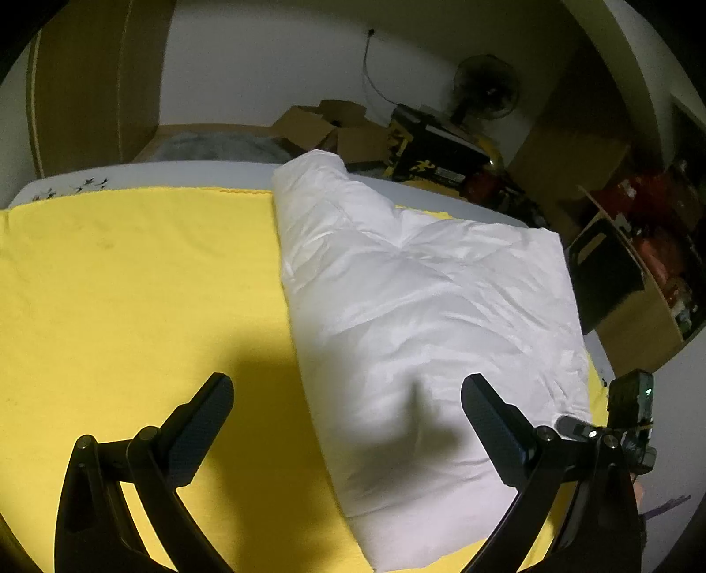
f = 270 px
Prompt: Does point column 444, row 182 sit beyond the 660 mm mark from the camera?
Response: Yes

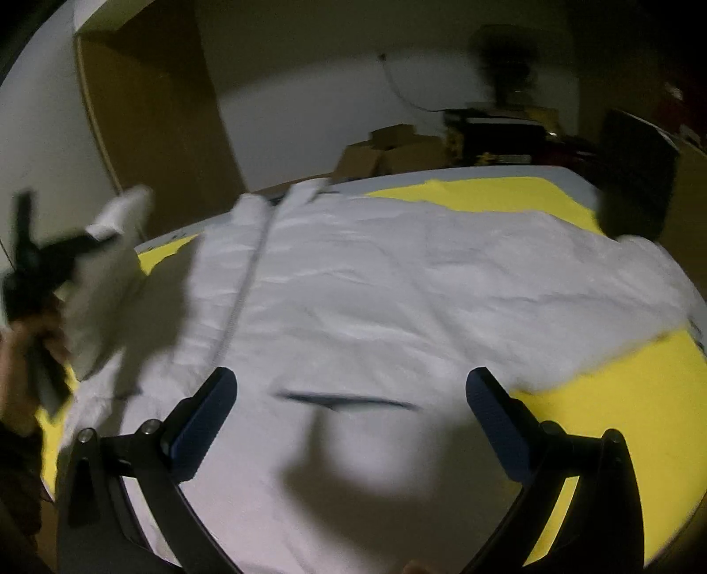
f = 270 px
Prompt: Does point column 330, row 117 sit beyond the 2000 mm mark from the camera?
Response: No

